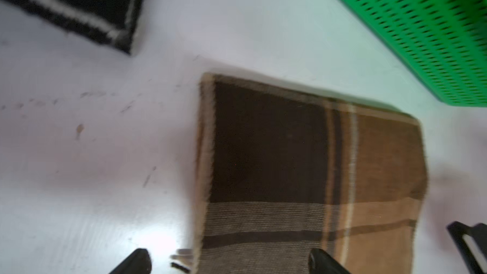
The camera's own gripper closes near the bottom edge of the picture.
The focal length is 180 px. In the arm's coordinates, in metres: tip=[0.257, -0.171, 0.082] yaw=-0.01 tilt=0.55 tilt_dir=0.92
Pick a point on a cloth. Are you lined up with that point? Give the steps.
Cloth: pixel (311, 167)
Spot straight below the gripper: (210, 231)
Gap right in the picture ~ 0.091 m
Gap up in the picture ~ 0.039 m
Picture right, in the arm's axes = (cos(yaw), sin(yaw)) = (cos(-0.01), sin(-0.01)) = (1.000, -0.010)
Picture up, in the arm's axes = (-sin(yaw), cos(yaw)) = (0.010, 1.000)
Move = gap right * picture right + gap up * picture up = 0.091 * (1.000, -0.010) + 0.039 * (0.010, 1.000) = (0.091, 0.038) m
Goal = tip + move = (0.257, -0.171) + (0.091, 0.038) = (0.348, -0.133) m
Distance to move = sqrt(0.091**2 + 0.038**2) = 0.099 m
Lined up (within 0.02 m)? 0.099 >= 0.02, so no
